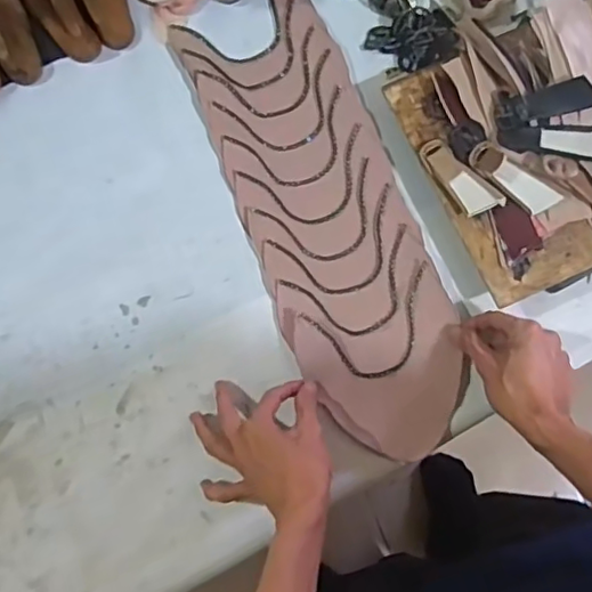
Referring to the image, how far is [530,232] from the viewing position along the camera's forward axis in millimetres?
609

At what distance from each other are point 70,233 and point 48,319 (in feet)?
0.309

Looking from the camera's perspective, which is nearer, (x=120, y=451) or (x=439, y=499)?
(x=120, y=451)

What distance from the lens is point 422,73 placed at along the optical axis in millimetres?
653

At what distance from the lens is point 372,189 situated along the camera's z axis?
2.274ft

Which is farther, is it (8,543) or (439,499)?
(439,499)

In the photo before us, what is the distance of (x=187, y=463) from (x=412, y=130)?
1.324 feet

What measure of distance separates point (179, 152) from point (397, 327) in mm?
305

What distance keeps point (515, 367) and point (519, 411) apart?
3.8cm

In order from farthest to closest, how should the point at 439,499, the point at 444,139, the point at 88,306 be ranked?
1. the point at 439,499
2. the point at 88,306
3. the point at 444,139

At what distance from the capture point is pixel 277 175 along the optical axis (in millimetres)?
711

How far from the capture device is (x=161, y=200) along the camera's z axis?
728 mm

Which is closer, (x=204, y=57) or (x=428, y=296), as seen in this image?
(x=428, y=296)

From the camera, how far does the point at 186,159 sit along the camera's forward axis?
0.730 meters

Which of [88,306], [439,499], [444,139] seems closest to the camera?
[444,139]

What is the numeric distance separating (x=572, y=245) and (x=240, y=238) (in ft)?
1.116

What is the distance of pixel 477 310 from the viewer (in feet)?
2.174

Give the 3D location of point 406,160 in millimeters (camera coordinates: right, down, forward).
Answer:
(123, -149, 697)

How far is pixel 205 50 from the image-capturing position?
74.8 centimetres

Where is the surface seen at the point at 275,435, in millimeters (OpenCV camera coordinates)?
(-14, 118, 586)

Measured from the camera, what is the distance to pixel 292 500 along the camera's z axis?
537mm

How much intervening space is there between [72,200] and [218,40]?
0.240m

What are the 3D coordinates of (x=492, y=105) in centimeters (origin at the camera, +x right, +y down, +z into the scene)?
(19.6, -19.0, 62.2)
